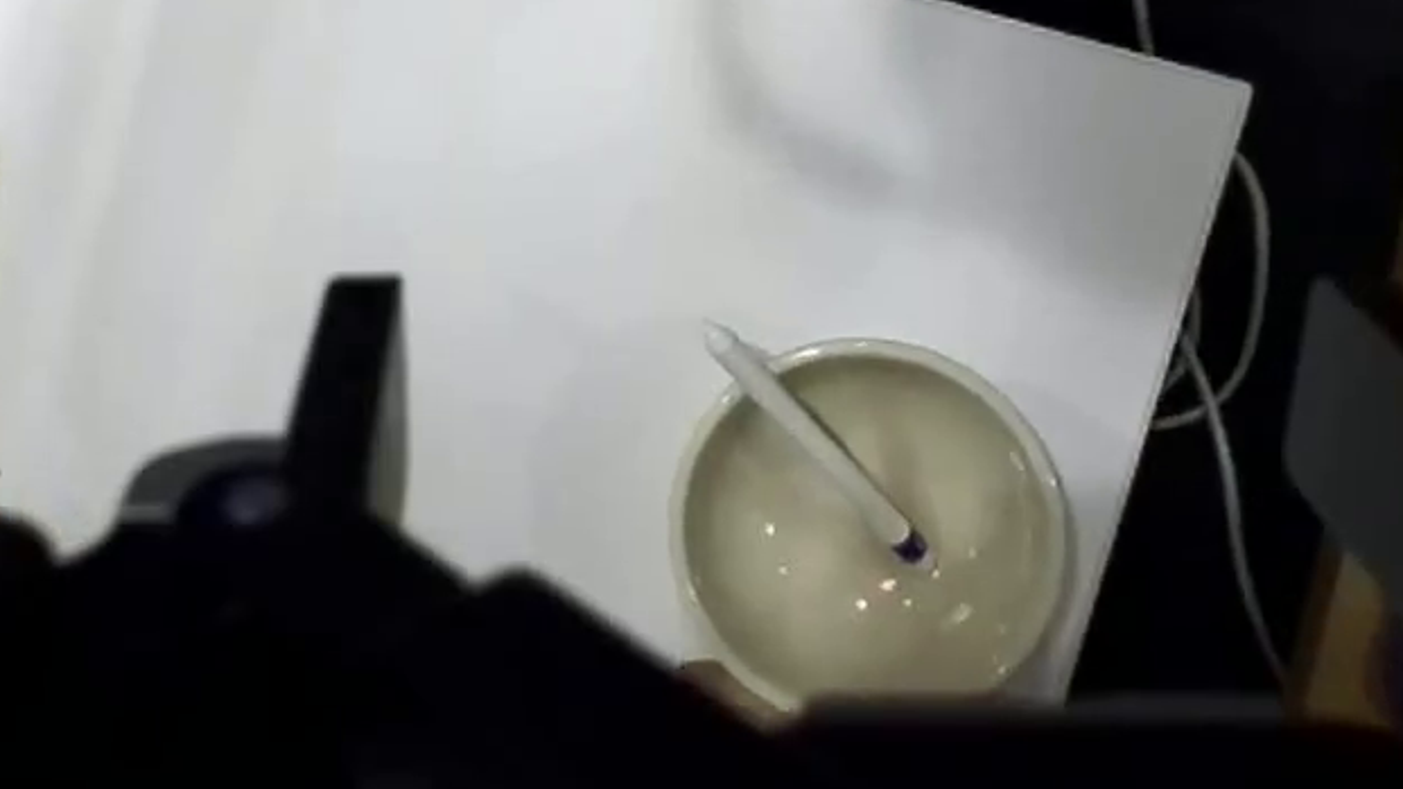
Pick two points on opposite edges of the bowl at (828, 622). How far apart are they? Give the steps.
True span ≈ 13.6 cm
Edges: (671, 535), (1065, 505)
Apparent span = √((1065 − 671)² + (535 − 505)²) = 395 px
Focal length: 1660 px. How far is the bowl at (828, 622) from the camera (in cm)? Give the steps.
Distance = focal length × true span ÷ apparent span = 1660 × 13.6 ÷ 395 = 57.2 cm
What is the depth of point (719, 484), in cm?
60.6
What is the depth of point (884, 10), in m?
0.612
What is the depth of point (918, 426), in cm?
59.1
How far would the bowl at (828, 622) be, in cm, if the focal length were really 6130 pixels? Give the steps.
Distance = focal length × true span ÷ apparent span = 6130 × 13.6 ÷ 395 = 211.1 cm
